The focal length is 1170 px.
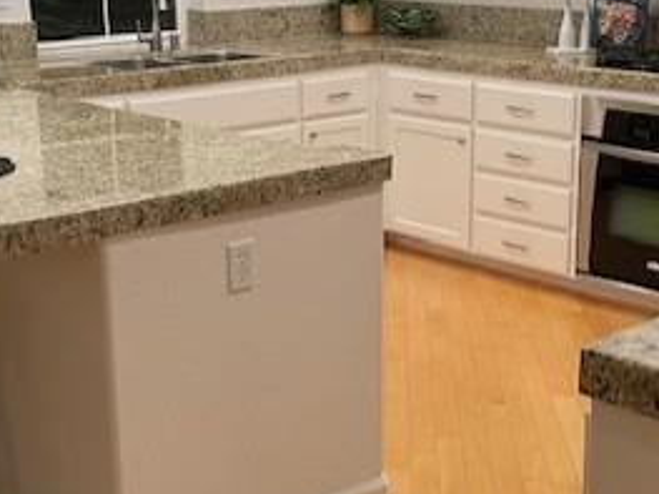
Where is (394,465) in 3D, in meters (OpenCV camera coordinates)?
(0.17, 0.56, 3.02)

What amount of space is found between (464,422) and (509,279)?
4.88ft

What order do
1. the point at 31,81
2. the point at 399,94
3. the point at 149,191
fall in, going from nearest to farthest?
the point at 149,191 → the point at 31,81 → the point at 399,94

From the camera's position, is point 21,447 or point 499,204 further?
point 499,204

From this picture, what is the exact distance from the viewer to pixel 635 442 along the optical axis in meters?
1.22

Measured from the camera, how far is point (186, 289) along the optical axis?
231 cm

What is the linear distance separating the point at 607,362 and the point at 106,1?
4139 mm

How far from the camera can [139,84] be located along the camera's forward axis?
4247mm

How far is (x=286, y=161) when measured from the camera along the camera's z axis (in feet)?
8.18

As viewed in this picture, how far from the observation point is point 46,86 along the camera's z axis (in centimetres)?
407

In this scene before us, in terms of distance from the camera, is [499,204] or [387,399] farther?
[499,204]

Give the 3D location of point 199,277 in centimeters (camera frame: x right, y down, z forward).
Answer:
(-26, 6, 232)

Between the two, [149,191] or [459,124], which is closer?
[149,191]

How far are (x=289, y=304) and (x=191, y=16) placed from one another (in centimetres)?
293

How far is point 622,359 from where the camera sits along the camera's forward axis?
1207 mm

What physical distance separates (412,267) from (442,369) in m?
1.22

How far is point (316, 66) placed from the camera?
4.73 m

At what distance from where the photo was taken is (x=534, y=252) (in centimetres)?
451

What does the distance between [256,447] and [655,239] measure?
6.94 feet

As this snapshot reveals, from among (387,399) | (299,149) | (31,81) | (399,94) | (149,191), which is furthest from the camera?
(399,94)

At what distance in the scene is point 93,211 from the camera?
6.84 ft

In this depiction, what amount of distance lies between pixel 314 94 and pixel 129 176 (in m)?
2.47

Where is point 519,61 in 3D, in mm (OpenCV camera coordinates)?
(729, -709, 4447)
